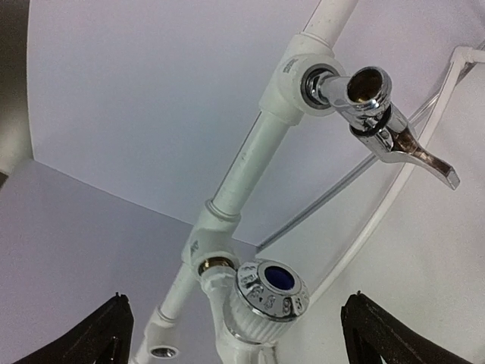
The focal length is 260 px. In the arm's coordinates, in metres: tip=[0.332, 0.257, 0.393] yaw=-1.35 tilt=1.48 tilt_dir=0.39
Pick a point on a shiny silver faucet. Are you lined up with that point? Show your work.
Shiny silver faucet: pixel (359, 98)
Where the gripper would land if lowered vertically: (484, 325)
Error right in the picture ~ 0.082 m, ignoring height (the point only appears left of the landing spot because of the viewpoint)
Error up in the picture ~ 0.055 m
Picture right, in the arm's axes = (cos(yaw), sin(yaw)) = (cos(-1.35), sin(-1.35)) = (0.219, -0.976)
Picture up, in the arm's axes = (-sin(yaw), cos(yaw)) = (0.976, 0.219)
Move = error right * picture right + error up * picture up = 0.082 * (0.219, -0.976) + 0.055 * (0.976, 0.219) = (0.072, -0.068) m
New position = tip + move = (0.332, 0.257) + (0.072, -0.068) = (0.404, 0.189) m
Length of the move = sqrt(0.072**2 + (-0.068)**2) = 0.099 m
Lined up (within 0.02 m)? 0.099 >= 0.02, so no
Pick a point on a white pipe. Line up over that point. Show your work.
White pipe: pixel (267, 134)
Where the gripper would land if lowered vertically: (484, 325)
Error right in the picture ~ 0.023 m, ignoring height (the point only appears left of the landing spot because of the viewpoint)
Error up in the picture ~ 0.119 m
Picture right, in the arm's axes = (cos(yaw), sin(yaw)) = (cos(-1.35), sin(-1.35)) = (0.219, -0.976)
Picture up, in the arm's axes = (-sin(yaw), cos(yaw)) = (0.976, 0.219)
Move = error right * picture right + error up * picture up = 0.023 * (0.219, -0.976) + 0.119 * (0.976, 0.219) = (0.121, 0.004) m
New position = tip + move = (0.332, 0.257) + (0.121, 0.004) = (0.453, 0.261) m
Length of the move = sqrt(0.121**2 + 0.004**2) = 0.121 m
Lined up to begin with (within 0.02 m)? 0.121 >= 0.02, so no
